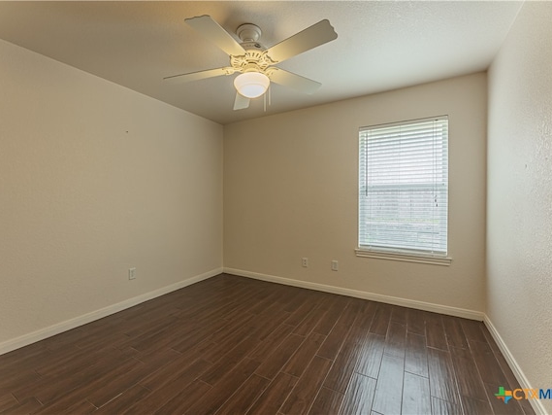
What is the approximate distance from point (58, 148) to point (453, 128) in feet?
13.1

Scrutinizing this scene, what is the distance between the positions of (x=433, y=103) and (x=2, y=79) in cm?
407

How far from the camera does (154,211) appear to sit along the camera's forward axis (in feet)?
10.6

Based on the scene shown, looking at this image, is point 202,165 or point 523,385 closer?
point 523,385

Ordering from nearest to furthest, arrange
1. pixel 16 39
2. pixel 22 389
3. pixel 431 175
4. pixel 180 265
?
pixel 22 389 < pixel 16 39 < pixel 431 175 < pixel 180 265

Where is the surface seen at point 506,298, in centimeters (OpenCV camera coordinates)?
(182, 72, 203)

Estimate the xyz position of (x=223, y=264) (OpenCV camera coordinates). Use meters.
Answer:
(-0.94, 1.01, 4.37)

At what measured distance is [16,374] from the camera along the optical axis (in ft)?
5.65

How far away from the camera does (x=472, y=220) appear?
2675 mm

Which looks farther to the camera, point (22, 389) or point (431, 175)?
point (431, 175)

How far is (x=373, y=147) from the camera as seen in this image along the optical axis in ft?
10.4

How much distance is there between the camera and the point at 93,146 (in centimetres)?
256

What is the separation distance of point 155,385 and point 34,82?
2713mm

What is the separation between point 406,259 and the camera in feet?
9.77

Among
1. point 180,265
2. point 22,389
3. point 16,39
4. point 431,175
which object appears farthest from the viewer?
point 180,265

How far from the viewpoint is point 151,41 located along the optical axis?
200 centimetres

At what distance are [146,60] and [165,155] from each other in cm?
129

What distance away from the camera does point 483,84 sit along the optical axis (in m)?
2.61

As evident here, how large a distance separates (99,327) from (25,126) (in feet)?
6.46

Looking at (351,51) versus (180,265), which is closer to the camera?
(351,51)

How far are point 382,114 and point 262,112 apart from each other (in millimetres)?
1665

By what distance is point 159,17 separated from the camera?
1734mm

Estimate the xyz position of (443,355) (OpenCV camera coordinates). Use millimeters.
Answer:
(1350, 1192, 2056)
